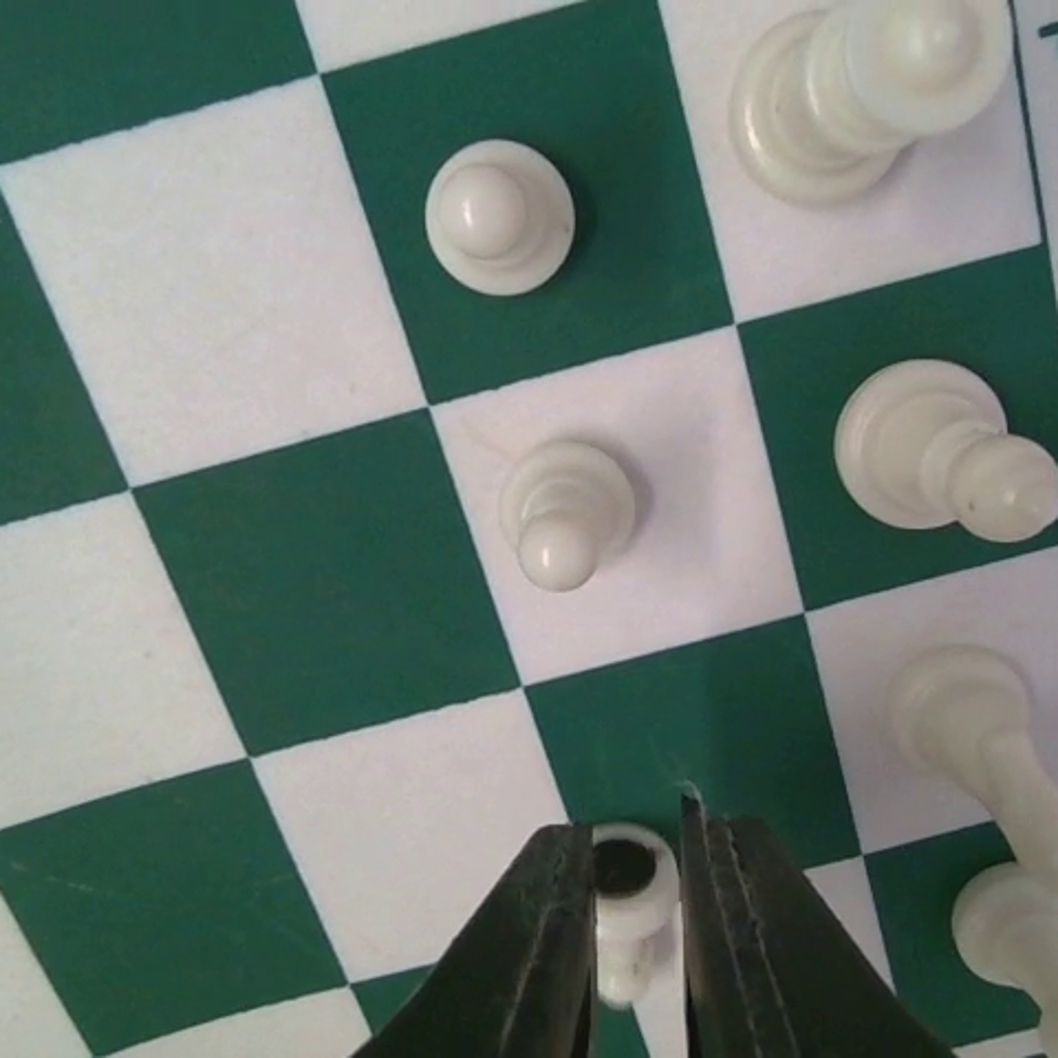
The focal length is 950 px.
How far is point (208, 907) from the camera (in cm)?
12.7
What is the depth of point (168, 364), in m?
0.108
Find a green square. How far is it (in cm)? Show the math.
Position in the image: (556, 82)
Edges: (376, 239), (691, 154)
Apparent span = √((691 − 376)² + (239 − 154)²) = 326 px
Real span ≈ 3.6 cm
Distance = focal length × real span / apparent span = 950 × 3.6 / 326 = 10.5 cm
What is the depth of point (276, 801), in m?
0.124
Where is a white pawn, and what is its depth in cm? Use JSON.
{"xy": [937, 468], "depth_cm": 9.4}
